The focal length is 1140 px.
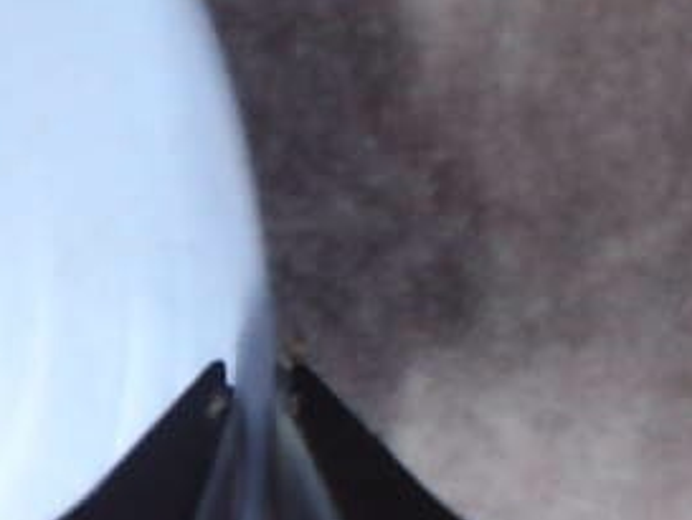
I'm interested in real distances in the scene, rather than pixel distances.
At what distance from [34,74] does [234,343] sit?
0.045 m

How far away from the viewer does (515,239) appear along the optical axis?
0.451 feet

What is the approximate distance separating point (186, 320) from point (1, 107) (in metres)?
0.038

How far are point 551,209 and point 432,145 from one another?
0.052ft

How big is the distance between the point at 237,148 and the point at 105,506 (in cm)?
6.3

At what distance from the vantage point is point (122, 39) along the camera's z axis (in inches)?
5.71

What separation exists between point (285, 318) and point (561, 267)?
3.7 centimetres

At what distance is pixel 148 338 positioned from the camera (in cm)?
15.3

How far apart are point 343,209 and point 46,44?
0.148ft

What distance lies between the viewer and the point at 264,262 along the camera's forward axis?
0.150 metres

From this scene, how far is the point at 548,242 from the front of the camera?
13.6 cm

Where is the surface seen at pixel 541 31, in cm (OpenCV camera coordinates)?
(2.2, -2.6, 13.0)

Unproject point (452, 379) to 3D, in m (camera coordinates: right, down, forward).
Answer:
(0.013, 0.015, 0.145)

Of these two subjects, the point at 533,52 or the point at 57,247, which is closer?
the point at 533,52

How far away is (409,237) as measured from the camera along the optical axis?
0.142m

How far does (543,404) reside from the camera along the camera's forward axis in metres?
0.141

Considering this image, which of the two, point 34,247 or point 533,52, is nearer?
point 533,52

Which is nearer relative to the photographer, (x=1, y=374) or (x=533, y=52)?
(x=533, y=52)

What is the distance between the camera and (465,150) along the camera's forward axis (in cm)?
13.7

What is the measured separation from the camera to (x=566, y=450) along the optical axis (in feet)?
0.465

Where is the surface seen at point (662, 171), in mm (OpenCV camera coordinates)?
(35, -10, 130)
